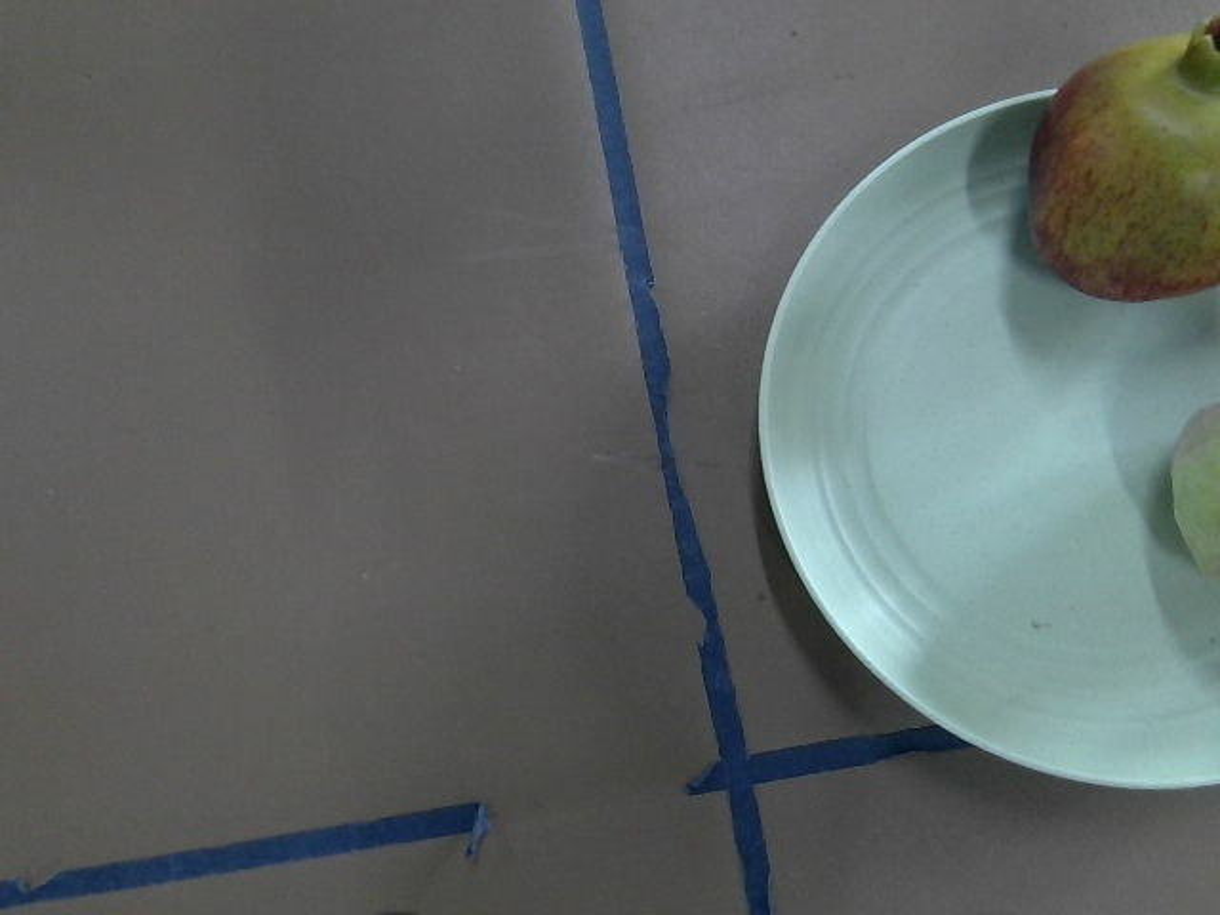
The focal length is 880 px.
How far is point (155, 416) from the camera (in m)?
0.35
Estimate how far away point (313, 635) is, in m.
0.33
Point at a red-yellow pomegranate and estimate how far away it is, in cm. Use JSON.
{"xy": [1135, 182], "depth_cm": 25.1}
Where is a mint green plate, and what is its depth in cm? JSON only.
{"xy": [955, 477], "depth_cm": 30.4}
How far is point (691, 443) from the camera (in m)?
0.33
